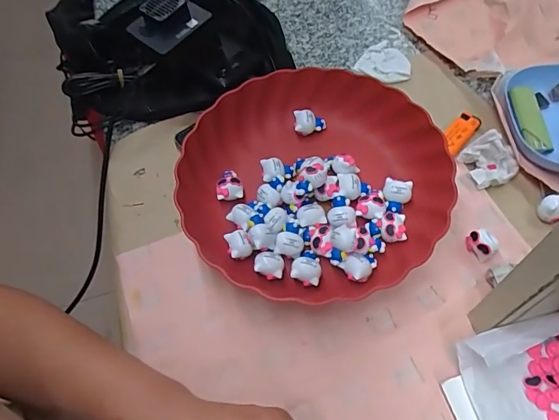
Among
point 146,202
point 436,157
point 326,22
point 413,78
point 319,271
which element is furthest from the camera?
point 326,22

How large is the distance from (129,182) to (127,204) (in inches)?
1.29

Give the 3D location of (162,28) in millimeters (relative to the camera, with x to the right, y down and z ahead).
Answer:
(-135, -209, 481)

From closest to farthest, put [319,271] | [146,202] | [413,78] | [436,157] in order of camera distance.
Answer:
[319,271]
[436,157]
[146,202]
[413,78]

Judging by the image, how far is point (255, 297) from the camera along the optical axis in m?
0.372

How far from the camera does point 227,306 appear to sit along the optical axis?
14.79 inches

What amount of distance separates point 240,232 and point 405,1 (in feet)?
1.426

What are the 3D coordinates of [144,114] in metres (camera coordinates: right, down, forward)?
(-0.162, -0.115, 0.500)

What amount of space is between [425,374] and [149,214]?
0.968ft

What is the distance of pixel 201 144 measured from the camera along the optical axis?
1.374 feet

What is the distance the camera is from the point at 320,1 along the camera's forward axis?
0.604 metres

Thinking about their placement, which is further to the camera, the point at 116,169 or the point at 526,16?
the point at 526,16

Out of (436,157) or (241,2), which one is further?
(241,2)

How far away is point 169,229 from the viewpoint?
16.48 inches

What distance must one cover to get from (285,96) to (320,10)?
22.5 cm

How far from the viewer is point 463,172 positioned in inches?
16.65

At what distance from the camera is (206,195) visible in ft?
1.340

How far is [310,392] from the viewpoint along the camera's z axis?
32.5cm

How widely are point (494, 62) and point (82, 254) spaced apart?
1.088 meters

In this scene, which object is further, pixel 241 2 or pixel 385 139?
pixel 241 2

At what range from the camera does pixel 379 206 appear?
0.387 metres

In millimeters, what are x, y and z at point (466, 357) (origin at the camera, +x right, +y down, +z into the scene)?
(137, 108, 307)

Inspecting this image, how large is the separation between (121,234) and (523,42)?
532mm
